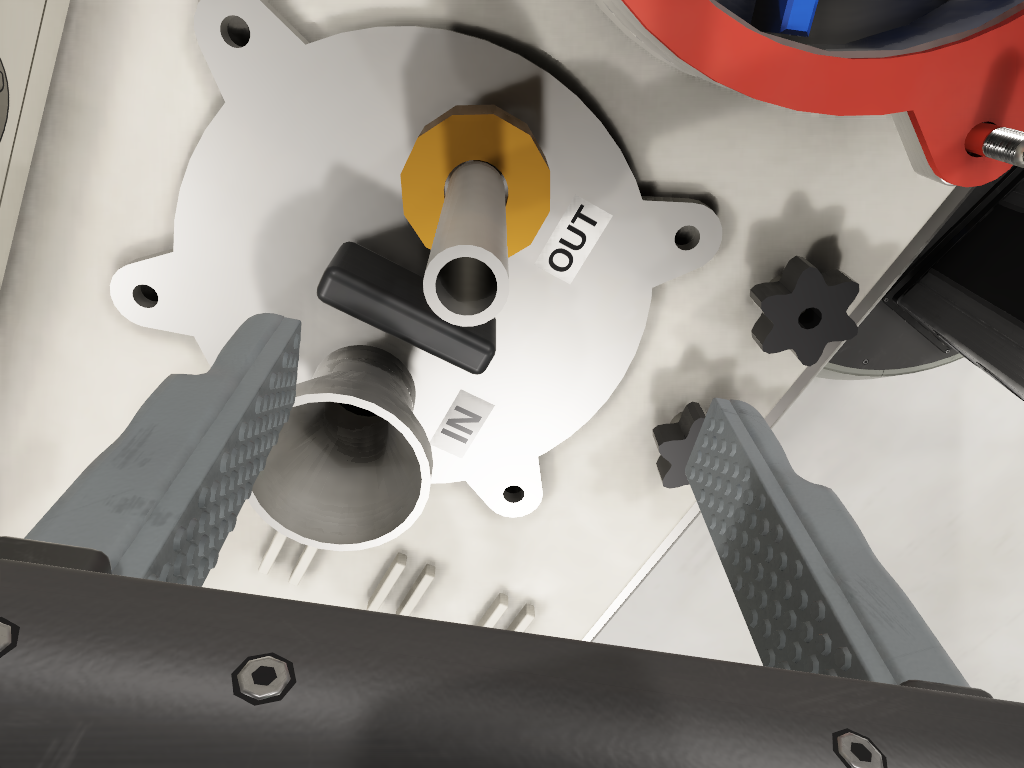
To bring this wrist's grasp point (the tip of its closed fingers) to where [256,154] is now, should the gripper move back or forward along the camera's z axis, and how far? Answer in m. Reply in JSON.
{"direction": "forward", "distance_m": 0.095}

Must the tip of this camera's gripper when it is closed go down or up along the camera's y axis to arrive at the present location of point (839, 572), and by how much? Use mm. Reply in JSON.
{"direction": "down", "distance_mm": 25}

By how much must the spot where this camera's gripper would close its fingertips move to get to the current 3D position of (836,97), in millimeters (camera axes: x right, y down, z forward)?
(88, -80, 39)

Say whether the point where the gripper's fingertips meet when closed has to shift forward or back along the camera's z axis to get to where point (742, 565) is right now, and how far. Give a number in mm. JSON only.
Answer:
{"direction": "back", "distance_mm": 27}

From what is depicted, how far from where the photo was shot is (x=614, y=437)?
0.31 metres

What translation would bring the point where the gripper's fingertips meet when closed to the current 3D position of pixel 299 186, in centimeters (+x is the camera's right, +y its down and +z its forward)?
(-7.4, -7.3, 10.1)

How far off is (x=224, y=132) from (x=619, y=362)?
167 mm

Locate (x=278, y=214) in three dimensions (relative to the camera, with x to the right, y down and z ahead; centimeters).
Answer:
(-8.4, -6.1, 25.8)

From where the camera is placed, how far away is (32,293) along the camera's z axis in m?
0.28

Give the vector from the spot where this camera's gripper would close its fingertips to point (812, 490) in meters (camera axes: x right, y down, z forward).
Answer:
(0.054, 0.015, -0.028)

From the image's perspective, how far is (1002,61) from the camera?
188 mm

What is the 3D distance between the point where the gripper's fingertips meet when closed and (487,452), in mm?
157

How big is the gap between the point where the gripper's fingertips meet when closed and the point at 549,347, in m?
0.13

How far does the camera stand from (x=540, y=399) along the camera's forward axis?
29.6 cm

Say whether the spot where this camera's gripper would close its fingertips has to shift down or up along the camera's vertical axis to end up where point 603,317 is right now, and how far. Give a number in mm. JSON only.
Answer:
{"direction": "up", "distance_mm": 29}

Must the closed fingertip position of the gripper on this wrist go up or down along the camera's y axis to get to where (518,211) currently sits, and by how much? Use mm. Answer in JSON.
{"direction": "up", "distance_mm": 58}

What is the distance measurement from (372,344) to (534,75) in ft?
0.38

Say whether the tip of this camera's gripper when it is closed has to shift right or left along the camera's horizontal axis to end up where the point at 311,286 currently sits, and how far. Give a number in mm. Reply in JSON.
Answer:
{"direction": "left", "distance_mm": 74}

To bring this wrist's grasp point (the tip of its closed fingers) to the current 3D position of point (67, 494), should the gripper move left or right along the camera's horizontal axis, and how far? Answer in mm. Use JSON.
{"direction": "left", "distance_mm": 52}

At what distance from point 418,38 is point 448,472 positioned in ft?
0.56
